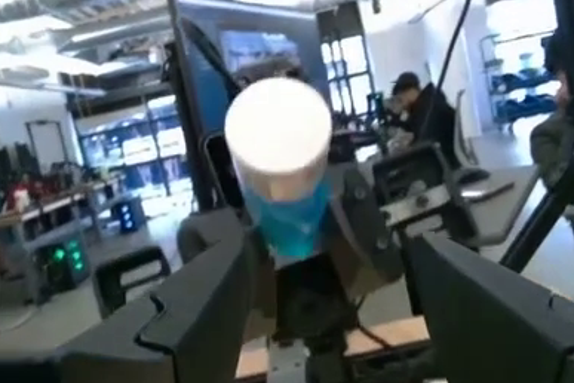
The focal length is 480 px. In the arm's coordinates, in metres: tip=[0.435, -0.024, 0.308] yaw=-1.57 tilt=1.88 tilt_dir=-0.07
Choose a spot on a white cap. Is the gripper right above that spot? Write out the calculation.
White cap: at (278, 122)
Where the gripper would land: (328, 248)
Gap right in the image ≈ -0.004 m
Gap up in the image ≈ -0.004 m
Image right, in the arm's axes = (cos(yaw), sin(yaw)) = (cos(-1.57), sin(-1.57)) = (0.001, -1.000)
Image up, in the arm's axes = (-sin(yaw), cos(yaw)) = (1.000, 0.001)
Move = gap right × image right + gap up × image up = -0.004 × (0.001, -1.000) + (-0.004) × (1.000, 0.001) = (-0.004, 0.004) m
New position = tip + move = (0.435, -0.024) + (-0.004, 0.004) = (0.431, -0.020) m
Length of the move = √((-0.004)² + 0.004²) = 0.006 m
Lined up (within 0.02 m)? 0.006 < 0.02, so yes
